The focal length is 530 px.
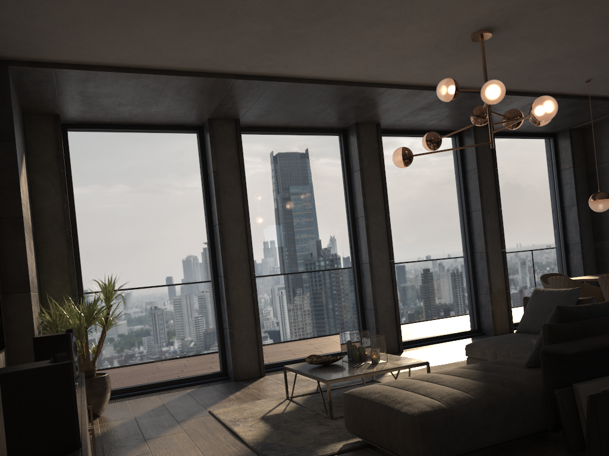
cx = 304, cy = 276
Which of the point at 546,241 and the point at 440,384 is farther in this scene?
the point at 546,241

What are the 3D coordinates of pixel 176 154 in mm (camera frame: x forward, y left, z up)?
(6110, 1484, 1415)

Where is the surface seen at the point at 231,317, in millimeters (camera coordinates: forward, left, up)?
(5978, 836, -471)

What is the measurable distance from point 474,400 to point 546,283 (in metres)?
4.49

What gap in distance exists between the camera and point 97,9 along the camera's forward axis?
3568mm

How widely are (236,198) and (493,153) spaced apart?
3936 mm

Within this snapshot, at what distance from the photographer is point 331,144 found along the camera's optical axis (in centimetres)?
691

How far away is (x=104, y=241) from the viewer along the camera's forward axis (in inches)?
227

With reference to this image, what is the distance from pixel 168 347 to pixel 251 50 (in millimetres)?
3319

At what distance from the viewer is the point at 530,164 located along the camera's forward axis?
326 inches

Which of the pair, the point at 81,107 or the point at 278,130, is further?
the point at 278,130

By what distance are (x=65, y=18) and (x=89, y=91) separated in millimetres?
1235

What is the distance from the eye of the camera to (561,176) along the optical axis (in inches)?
332

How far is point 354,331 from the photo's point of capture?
187 inches

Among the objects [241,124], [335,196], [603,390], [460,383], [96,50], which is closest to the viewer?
[603,390]

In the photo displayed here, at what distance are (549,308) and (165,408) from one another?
364cm

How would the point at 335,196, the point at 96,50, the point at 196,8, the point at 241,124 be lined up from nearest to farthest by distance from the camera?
the point at 196,8 < the point at 96,50 < the point at 241,124 < the point at 335,196

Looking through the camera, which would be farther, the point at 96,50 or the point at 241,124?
the point at 241,124

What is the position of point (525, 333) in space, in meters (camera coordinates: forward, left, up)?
(4.85, -2.04, -0.53)

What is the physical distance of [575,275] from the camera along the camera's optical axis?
835 cm

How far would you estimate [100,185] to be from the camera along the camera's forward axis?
5.77m

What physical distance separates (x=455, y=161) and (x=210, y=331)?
4.32m

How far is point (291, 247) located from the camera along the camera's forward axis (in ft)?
21.7
